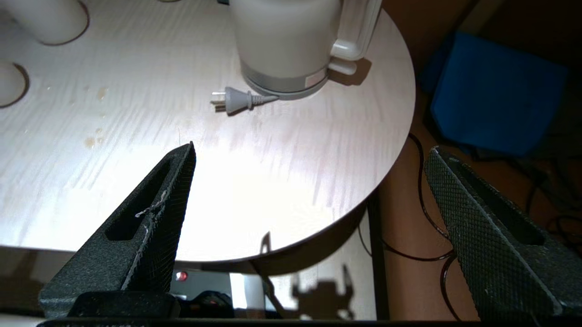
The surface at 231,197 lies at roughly 0.368 m from the camera.
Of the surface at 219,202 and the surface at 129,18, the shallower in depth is the surface at 219,202.
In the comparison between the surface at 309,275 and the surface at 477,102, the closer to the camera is the surface at 477,102.
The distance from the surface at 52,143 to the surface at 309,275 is 0.653 m.
